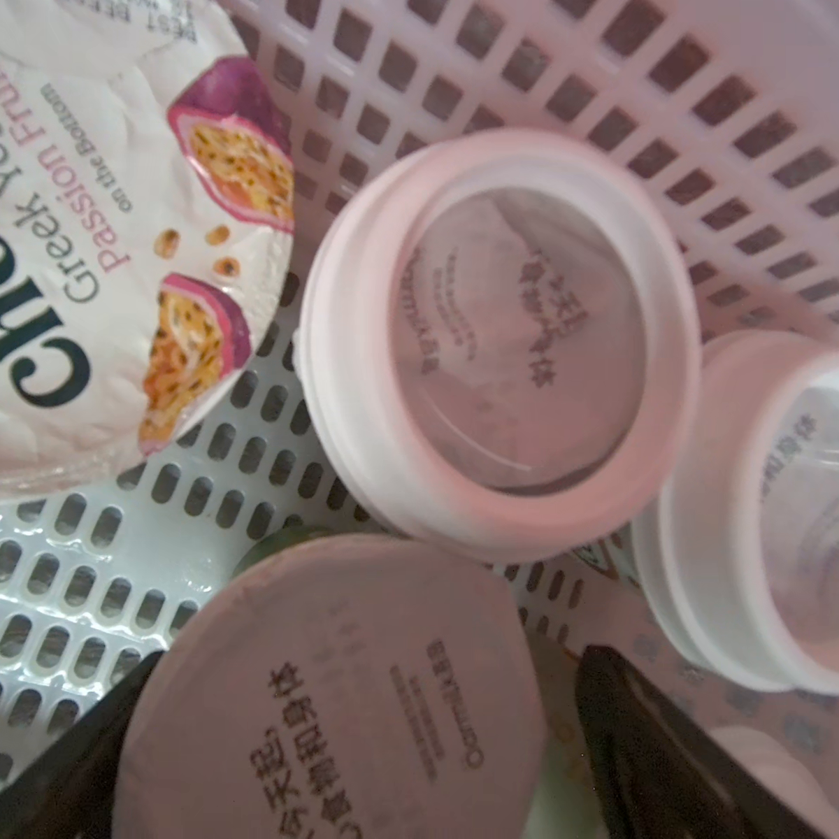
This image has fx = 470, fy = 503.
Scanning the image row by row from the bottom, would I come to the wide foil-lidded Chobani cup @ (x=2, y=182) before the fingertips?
No.
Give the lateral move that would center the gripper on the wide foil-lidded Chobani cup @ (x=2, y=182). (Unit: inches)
Should be 2.4 inches left.
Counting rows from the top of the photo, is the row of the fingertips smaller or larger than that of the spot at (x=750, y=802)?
The row number is smaller for the fingertips.
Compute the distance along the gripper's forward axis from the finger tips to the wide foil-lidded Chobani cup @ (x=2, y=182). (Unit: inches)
Around 0.9 inches forward.
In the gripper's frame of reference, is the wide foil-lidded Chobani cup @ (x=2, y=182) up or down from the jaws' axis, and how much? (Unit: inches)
Should be 3.3 inches up.
